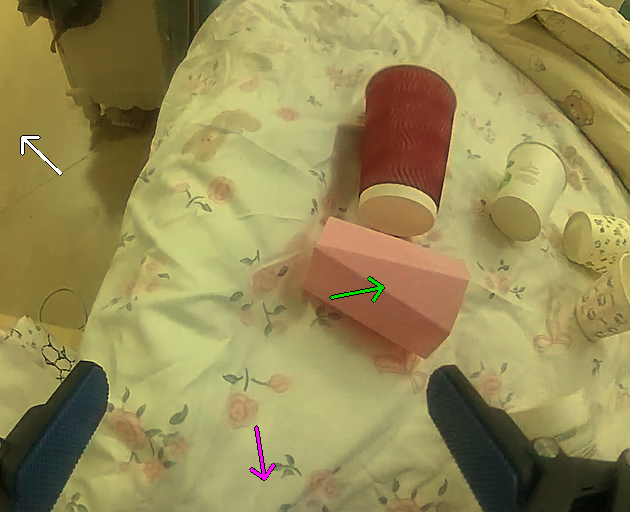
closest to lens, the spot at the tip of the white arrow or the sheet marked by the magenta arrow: the sheet marked by the magenta arrow
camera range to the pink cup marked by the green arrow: 0.215 meters
